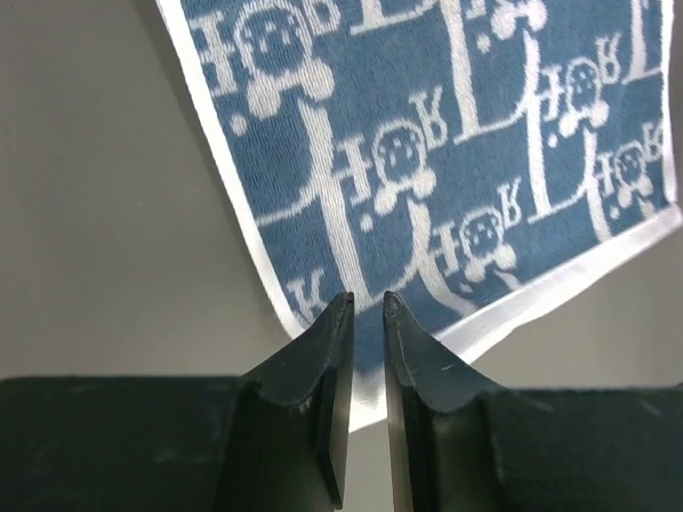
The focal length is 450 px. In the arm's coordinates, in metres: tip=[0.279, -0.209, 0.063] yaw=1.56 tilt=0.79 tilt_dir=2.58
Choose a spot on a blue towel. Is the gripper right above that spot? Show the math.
Blue towel: pixel (446, 139)
Where the gripper would land: (314, 268)
Offset right in the picture ~ 0.064 m
Offset up in the picture ~ 0.054 m
Picture right, in the arm's axes = (cos(yaw), sin(yaw)) = (cos(1.56), sin(1.56)) = (0.011, 1.000)
Picture up, in the arm's axes = (-sin(yaw), cos(yaw)) = (-1.000, 0.011)
Move = offset right * picture right + offset up * picture up = 0.064 * (0.011, 1.000) + 0.054 * (-1.000, 0.011) = (-0.053, 0.065) m
Target = tip + move = (0.279, -0.209) + (-0.053, 0.065) = (0.226, -0.144) m
Distance to move = sqrt((-0.053)**2 + 0.065**2) = 0.084 m
Lined up (within 0.02 m)? 0.084 >= 0.02, so no
